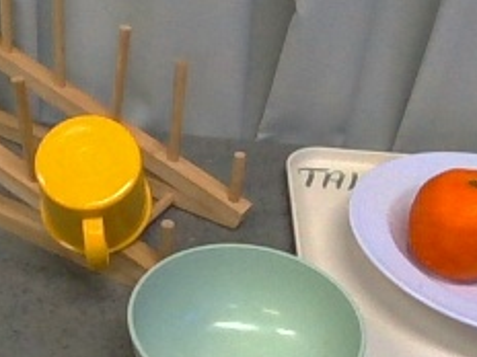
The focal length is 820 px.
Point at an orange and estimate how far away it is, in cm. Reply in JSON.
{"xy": [463, 222], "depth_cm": 55.8}
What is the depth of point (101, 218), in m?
0.513
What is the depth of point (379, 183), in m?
0.663
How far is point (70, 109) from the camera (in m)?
0.678
